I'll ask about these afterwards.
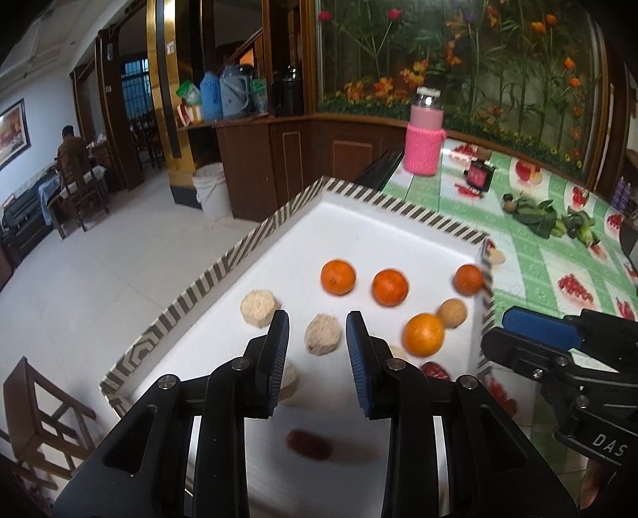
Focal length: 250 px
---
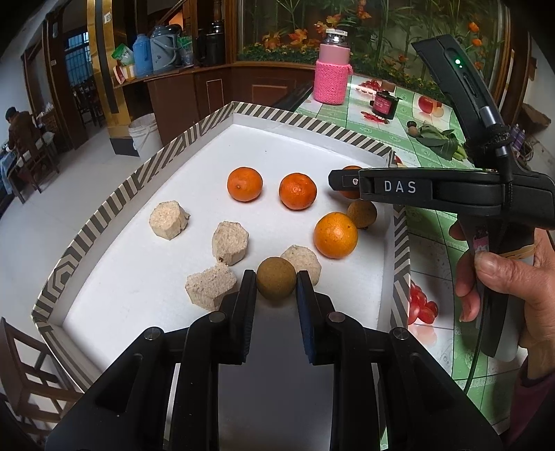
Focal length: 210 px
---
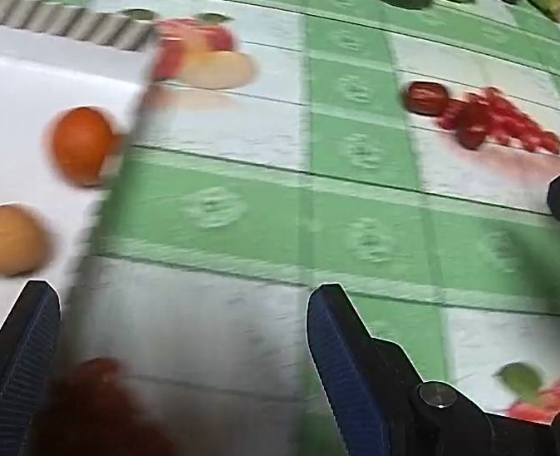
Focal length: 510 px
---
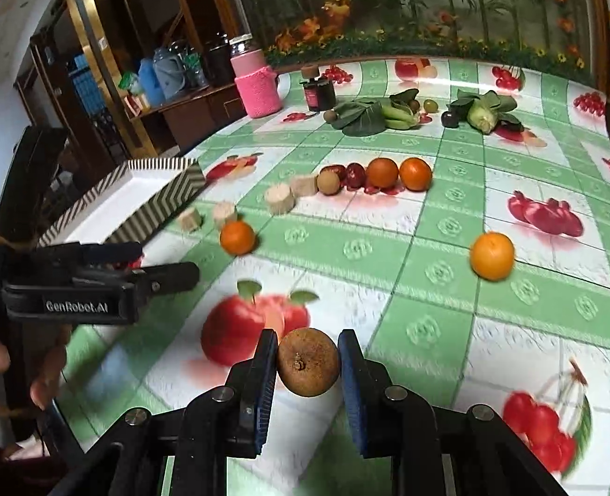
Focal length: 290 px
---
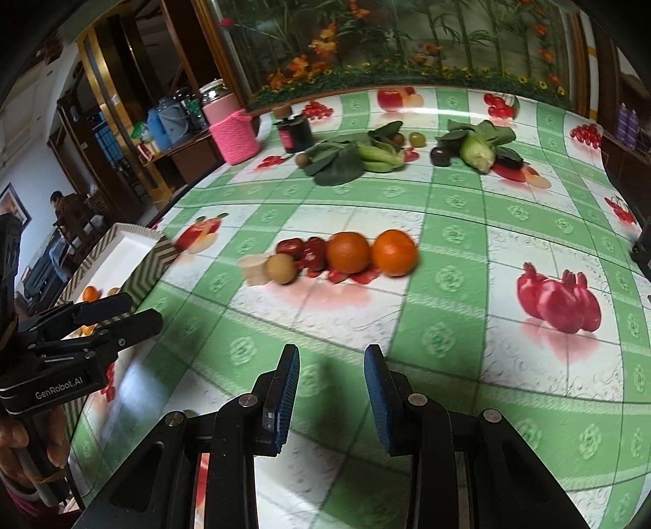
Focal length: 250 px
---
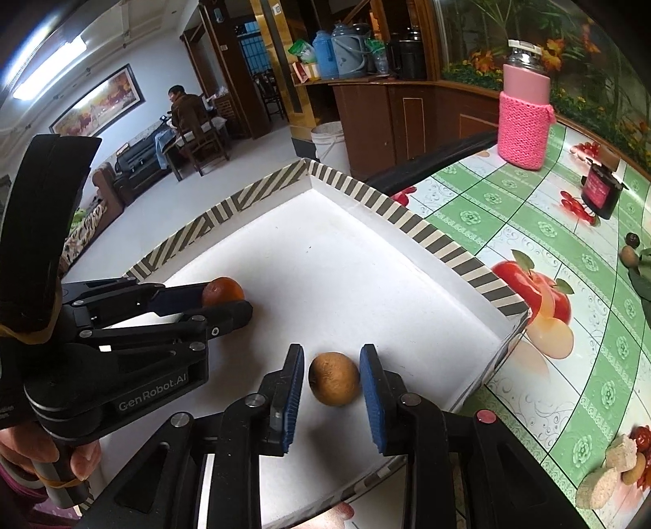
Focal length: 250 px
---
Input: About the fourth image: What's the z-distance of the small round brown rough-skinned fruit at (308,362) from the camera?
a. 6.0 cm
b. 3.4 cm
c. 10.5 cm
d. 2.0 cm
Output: c.
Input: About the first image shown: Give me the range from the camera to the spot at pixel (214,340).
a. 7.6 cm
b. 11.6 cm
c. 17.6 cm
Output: c.
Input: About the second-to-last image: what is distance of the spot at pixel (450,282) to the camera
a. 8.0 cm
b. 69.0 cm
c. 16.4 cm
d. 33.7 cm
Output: c.
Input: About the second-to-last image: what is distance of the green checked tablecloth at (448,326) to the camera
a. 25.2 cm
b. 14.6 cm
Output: b.
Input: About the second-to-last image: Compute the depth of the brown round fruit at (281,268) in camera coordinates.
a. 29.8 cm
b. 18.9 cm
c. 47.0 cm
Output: b.
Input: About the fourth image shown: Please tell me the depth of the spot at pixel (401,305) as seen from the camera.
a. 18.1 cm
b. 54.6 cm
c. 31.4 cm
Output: a.
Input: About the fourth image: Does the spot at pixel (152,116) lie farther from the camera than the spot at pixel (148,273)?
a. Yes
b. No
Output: a.
